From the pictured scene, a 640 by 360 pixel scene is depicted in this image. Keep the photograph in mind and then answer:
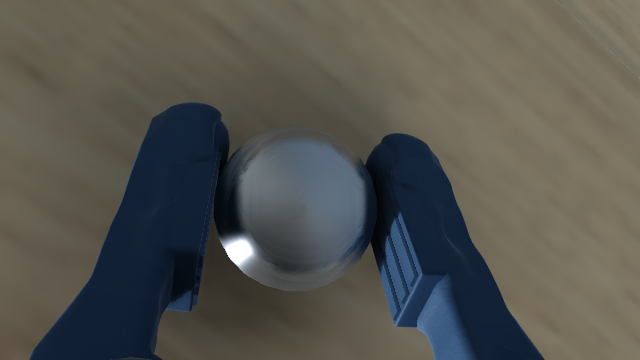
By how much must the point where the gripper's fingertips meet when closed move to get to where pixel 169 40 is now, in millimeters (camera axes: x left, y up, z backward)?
(32, 31, -10)

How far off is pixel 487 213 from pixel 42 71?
0.12m

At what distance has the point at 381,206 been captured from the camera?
0.376ft

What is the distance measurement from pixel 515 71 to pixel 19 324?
14.3 cm

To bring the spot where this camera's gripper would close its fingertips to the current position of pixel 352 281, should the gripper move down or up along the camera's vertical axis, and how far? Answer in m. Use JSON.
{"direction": "down", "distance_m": 0.030}

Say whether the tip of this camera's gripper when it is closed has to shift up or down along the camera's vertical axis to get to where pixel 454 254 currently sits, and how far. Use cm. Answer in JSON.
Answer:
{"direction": "down", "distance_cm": 1.8}

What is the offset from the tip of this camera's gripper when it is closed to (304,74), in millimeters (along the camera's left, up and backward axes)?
(-2, 24, -17)

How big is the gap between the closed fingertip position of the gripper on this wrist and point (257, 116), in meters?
0.02

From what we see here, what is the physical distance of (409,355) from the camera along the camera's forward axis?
13.9 centimetres

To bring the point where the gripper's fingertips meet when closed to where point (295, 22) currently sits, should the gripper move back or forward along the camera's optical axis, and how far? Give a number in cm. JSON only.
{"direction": "forward", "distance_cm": 1.8}

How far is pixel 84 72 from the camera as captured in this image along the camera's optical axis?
127 mm

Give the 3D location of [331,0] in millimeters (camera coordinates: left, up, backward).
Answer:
(-3, 48, -144)

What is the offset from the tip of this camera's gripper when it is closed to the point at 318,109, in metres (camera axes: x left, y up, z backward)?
(-0.005, 0.014, -0.017)

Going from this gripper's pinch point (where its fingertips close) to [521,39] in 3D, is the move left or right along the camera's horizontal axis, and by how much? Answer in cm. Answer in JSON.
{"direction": "right", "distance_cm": 6.5}

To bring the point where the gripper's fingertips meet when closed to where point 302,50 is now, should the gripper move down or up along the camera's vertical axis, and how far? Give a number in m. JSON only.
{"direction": "up", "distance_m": 0.030}

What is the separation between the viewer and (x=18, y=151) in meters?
0.12

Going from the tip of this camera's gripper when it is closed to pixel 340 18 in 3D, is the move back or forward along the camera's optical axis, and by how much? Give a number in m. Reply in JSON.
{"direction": "forward", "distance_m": 0.021}

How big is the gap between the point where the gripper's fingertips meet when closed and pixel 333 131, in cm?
2.2

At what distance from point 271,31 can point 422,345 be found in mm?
91

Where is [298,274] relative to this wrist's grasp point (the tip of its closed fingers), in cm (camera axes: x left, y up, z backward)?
(-0.2, -2.2, 1.9)
